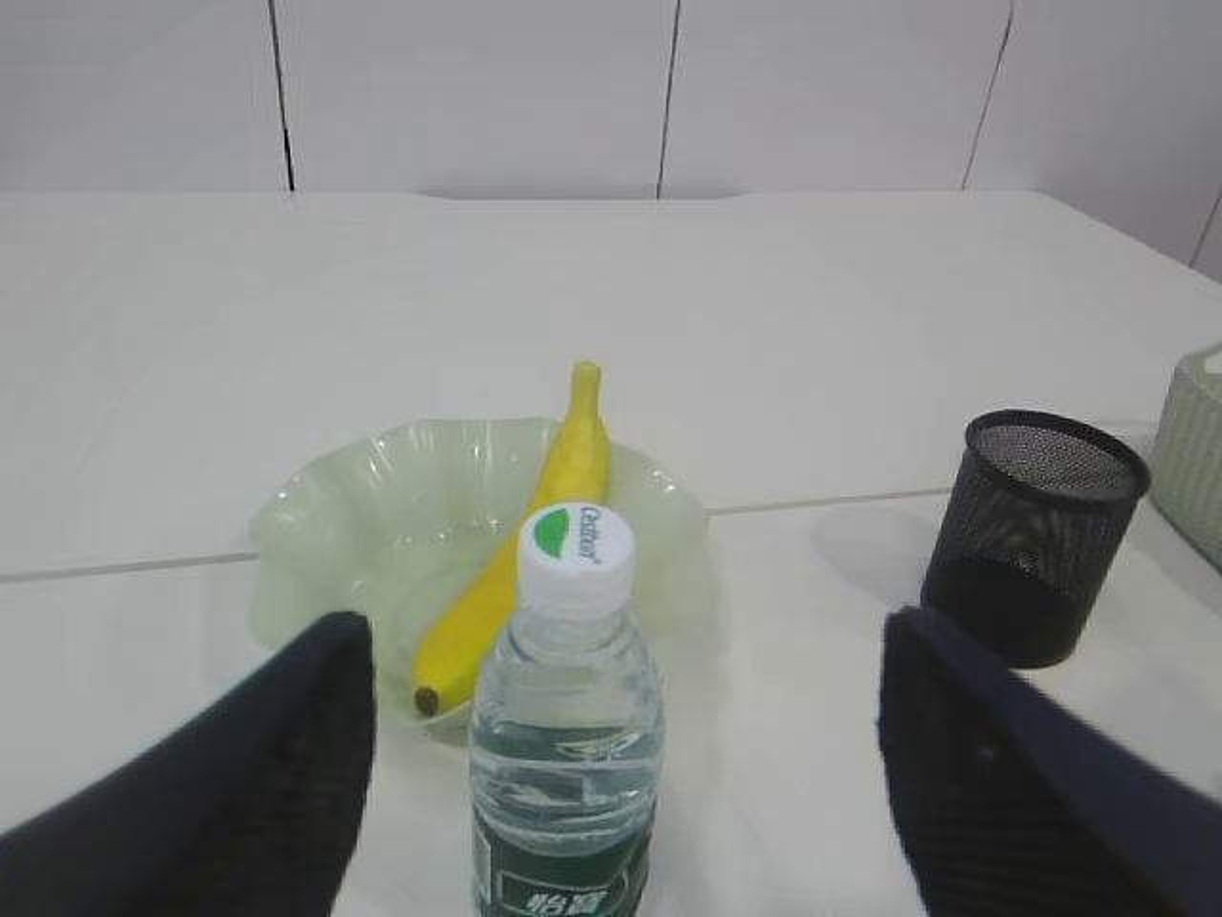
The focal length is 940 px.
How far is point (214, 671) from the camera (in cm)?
43.5
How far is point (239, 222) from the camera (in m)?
0.92
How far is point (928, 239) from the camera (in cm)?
101.4
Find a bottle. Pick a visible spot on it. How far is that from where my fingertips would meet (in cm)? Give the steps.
Where the fingertips would meet: pixel (629, 674), depth ≈ 12.0 cm
Bottle: pixel (566, 763), depth ≈ 26.6 cm
Forward = object depth - fingertip depth = 26.6 - 12.0 = 14.6 cm
Right of the fingertips ≈ -1.5 cm
Down from the fingertips ≈ 6.3 cm
Total distance = sqrt(forward^2 + right^2 + down^2) = sqrt(14.6^2 + (-1.5)^2 + 6.3^2) = 16.0 cm
